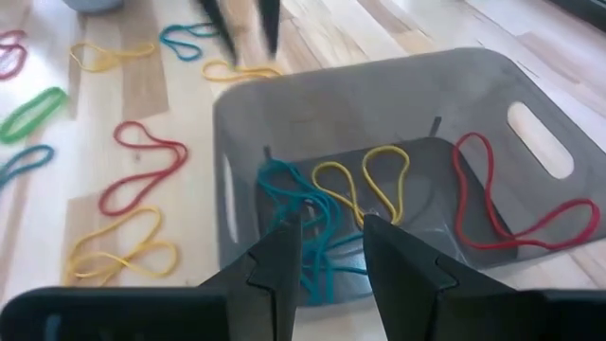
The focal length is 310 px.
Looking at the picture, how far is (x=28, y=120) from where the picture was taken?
0.304 m

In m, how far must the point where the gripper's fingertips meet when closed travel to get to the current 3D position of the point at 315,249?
0.111

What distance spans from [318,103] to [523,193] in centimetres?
15.1

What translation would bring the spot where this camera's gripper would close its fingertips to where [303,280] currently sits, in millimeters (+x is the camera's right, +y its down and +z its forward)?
(-11, 52, 91)

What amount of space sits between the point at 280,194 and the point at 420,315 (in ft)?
0.594

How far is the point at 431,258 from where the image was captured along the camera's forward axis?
0.236 feet

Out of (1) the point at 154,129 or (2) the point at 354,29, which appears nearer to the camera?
(1) the point at 154,129

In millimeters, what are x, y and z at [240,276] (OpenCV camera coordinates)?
(-13, 21, 63)

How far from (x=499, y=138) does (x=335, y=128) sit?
118mm

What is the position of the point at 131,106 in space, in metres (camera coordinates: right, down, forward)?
(-0.177, -0.068, 0.311)

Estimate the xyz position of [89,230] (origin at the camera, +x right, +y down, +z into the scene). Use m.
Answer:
(-0.164, 0.044, 0.232)

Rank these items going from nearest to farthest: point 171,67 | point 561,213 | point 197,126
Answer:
point 561,213
point 197,126
point 171,67

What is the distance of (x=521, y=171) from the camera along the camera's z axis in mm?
204

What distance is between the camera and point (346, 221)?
226mm

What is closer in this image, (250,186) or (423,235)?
(423,235)

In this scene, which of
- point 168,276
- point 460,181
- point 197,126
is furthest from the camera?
point 197,126

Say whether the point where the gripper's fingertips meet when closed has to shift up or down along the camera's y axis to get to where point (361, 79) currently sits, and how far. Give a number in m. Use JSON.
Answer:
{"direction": "up", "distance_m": 0.083}

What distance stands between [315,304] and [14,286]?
207 millimetres

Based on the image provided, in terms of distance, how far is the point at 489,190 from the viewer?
0.232 m

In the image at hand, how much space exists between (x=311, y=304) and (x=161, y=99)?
9.87 inches

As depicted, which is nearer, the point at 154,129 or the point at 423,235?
the point at 423,235

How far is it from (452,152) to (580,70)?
196mm

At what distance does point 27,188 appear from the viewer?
0.842 feet

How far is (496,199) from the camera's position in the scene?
227 millimetres

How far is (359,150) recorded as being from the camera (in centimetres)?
26.3

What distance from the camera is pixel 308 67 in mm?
337

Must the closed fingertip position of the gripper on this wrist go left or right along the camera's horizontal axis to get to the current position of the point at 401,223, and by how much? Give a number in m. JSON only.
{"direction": "right", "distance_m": 0.060}
